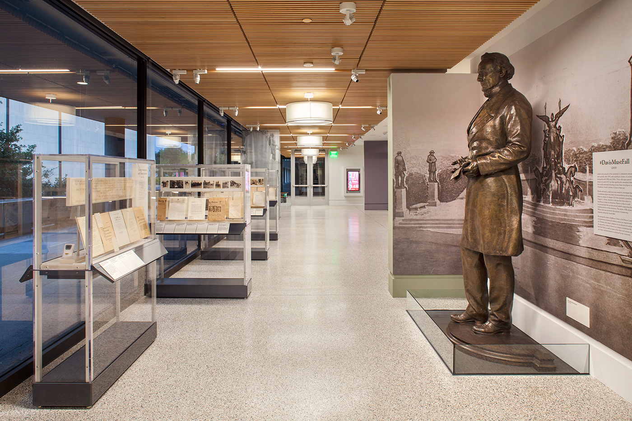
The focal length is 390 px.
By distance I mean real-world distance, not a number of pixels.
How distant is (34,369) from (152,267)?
3.81 feet

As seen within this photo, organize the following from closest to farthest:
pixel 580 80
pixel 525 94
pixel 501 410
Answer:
pixel 501 410
pixel 580 80
pixel 525 94

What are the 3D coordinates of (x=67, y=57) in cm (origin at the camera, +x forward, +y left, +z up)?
(366, 234, 144)

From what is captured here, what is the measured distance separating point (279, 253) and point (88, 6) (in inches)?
225

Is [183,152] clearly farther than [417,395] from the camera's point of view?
Yes

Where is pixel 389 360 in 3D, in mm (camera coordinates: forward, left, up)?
(3254, -612, -1250)

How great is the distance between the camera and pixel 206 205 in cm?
518

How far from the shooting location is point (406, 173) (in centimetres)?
507

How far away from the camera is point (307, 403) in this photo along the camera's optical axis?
2602 millimetres

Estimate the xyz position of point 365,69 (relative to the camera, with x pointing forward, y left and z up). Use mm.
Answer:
(5535, -708, 1999)

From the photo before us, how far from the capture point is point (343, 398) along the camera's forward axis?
2.66m

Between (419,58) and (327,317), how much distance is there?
3399 mm

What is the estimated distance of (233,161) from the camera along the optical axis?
458 inches

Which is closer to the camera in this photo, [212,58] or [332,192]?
[212,58]

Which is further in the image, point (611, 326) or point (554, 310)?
point (554, 310)

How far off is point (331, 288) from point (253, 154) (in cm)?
790

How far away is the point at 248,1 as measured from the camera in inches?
133

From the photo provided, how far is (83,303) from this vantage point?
3.89 meters

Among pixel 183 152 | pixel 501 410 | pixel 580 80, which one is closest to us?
pixel 501 410

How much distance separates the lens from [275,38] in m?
4.30

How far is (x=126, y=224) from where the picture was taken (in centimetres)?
310

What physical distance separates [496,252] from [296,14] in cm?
280

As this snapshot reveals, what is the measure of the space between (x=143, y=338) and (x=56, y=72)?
2481 millimetres
